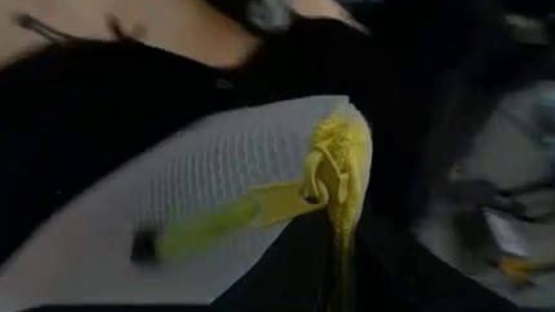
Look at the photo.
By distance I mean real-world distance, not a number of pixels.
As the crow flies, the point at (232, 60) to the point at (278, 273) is 0.487 metres.
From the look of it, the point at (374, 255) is 0.072 metres from the camera.
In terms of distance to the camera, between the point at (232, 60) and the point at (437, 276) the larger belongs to the point at (232, 60).
